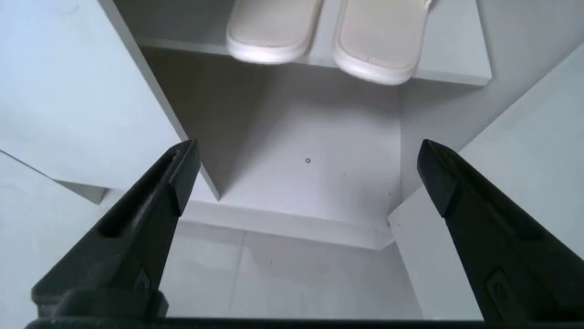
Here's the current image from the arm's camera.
- camera range to the spot at <33, 183>: 508 millimeters
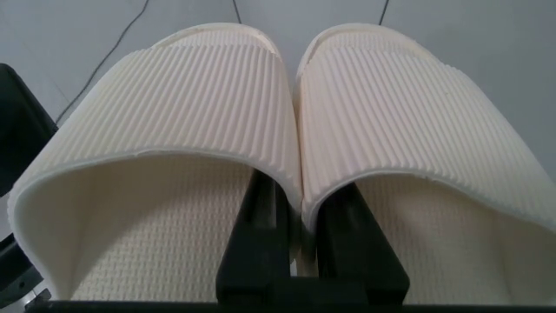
- camera range to the spot at <415, 30>: 415 millimeters
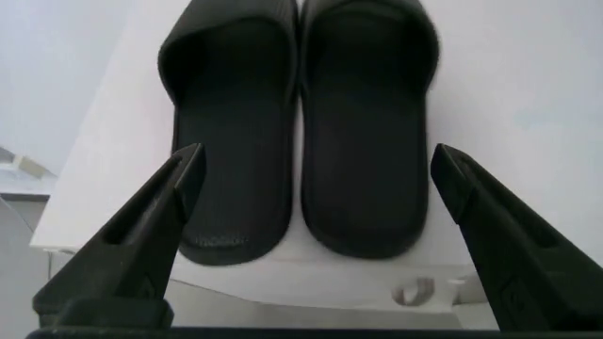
- camera range to the spot at <330, 258>: 174 millimeters
